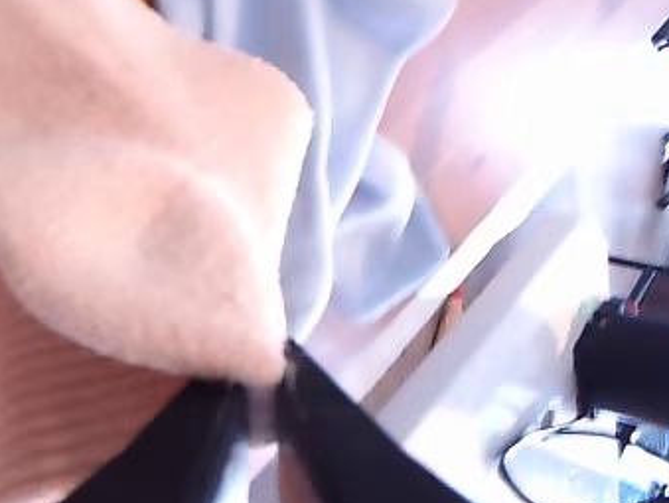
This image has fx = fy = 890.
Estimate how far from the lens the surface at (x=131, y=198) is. 119 millimeters.
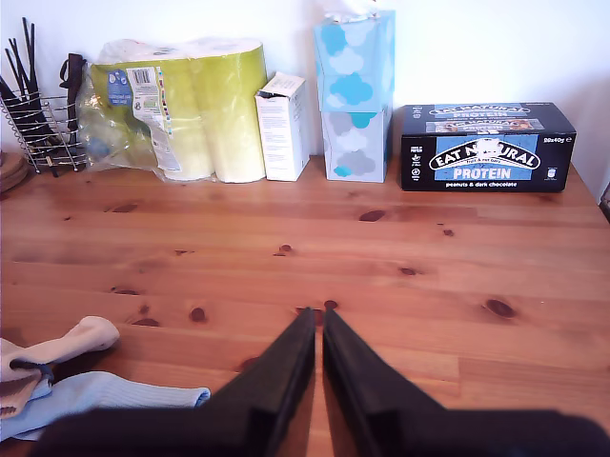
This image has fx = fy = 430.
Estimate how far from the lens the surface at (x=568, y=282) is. 472 millimeters.
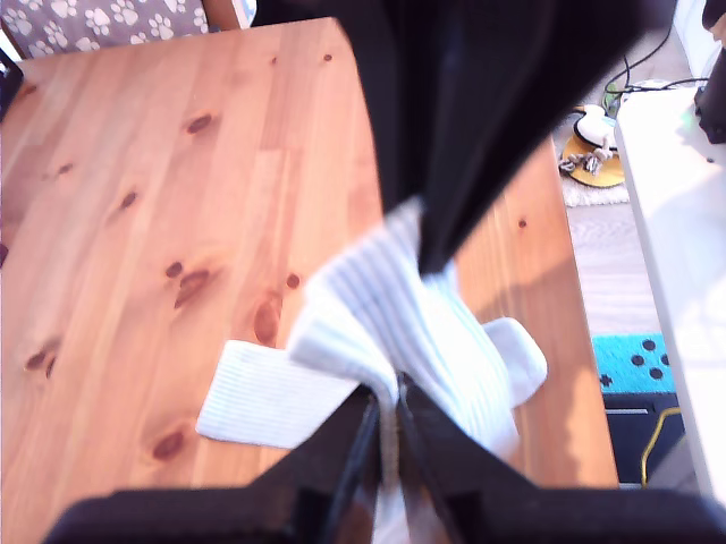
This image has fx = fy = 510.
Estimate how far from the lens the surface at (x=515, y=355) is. 324 millimeters.
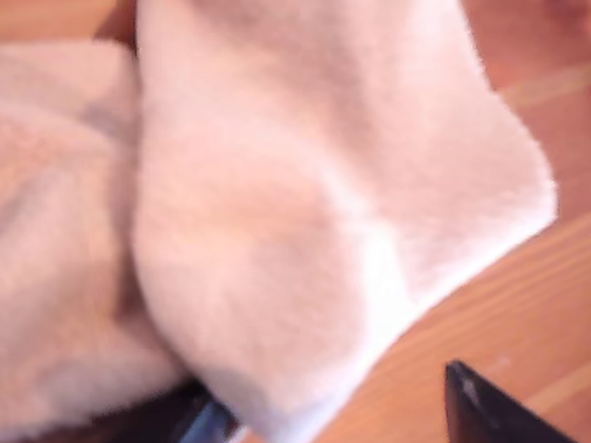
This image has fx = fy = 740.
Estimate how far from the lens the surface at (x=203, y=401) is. 116 millimeters.
